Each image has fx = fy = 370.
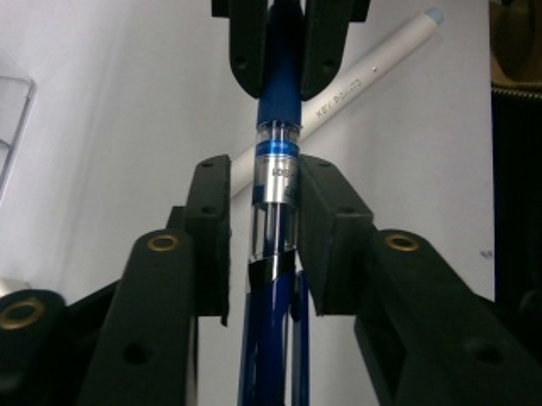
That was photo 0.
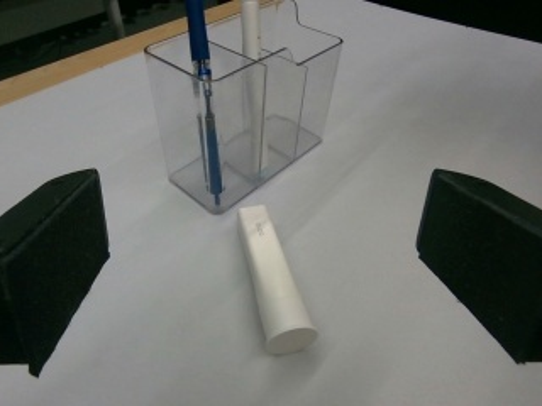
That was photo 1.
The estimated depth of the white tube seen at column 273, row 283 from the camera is 19.5 centimeters.
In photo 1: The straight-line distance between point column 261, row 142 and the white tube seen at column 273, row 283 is 9.8 centimeters.
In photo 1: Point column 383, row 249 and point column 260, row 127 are 11.2 centimeters apart.
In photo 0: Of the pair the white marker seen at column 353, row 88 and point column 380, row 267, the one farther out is the white marker seen at column 353, row 88.
